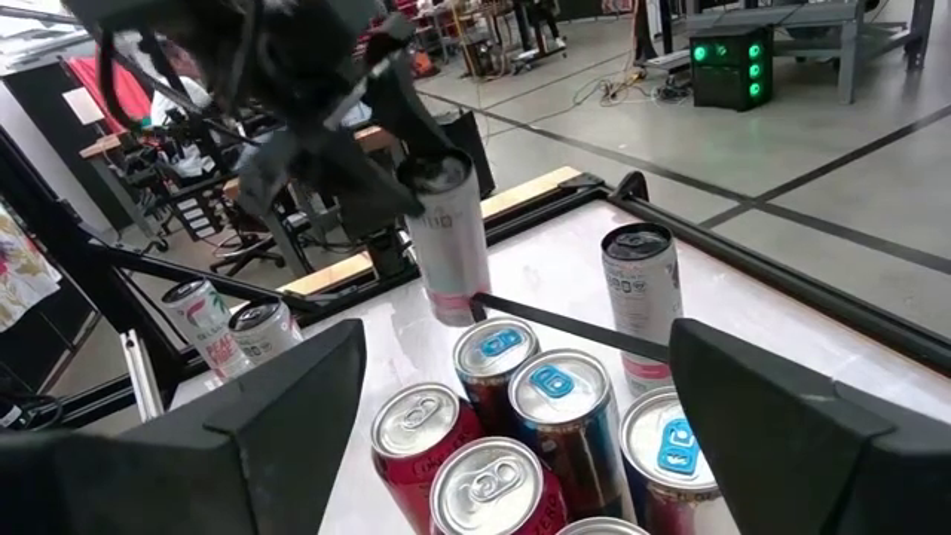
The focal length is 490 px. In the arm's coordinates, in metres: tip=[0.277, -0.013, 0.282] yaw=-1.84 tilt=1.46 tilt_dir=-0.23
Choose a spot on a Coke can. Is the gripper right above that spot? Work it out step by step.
Coke can: at (427, 422)
Where the gripper would land: below the picture
Gap right in the picture ~ -0.077 m
Gap up in the picture ~ 0.109 m
Picture right, in the arm's axes = (cos(yaw), sin(yaw)) = (cos(-1.84), sin(-1.84)) = (-0.266, -0.964)
Picture up, in the arm's axes = (-sin(yaw), cos(yaw)) = (0.964, -0.266)
Move = gap right * picture right + gap up * picture up = -0.077 * (-0.266, -0.964) + 0.109 * (0.964, -0.266) = (0.126, 0.045) m
Target = tip + move = (0.277, -0.013) + (0.126, 0.045) = (0.403, 0.032) m
Length of the move = sqrt(0.126**2 + 0.045**2) = 0.134 m
Lined up (within 0.02 m)? 0.134 >= 0.02, so no
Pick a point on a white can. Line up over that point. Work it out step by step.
White can: at (448, 231)
Where the gripper would land: below the picture
Gap right in the picture ~ -0.046 m
Gap up in the picture ~ 0.213 m
Picture right, in the arm's axes = (cos(yaw), sin(yaw)) = (cos(-1.84), sin(-1.84)) = (-0.266, -0.964)
Picture up, in the arm's axes = (-sin(yaw), cos(yaw)) = (0.964, -0.266)
Move = gap right * picture right + gap up * picture up = -0.046 * (-0.266, -0.964) + 0.213 * (0.964, -0.266) = (0.218, -0.012) m
Target = tip + move = (0.277, -0.013) + (0.218, -0.012) = (0.495, -0.025) m
Length of the move = sqrt(0.218**2 + (-0.012)**2) = 0.218 m
Lined up before the move (within 0.02 m)? 0.218 >= 0.02, so no
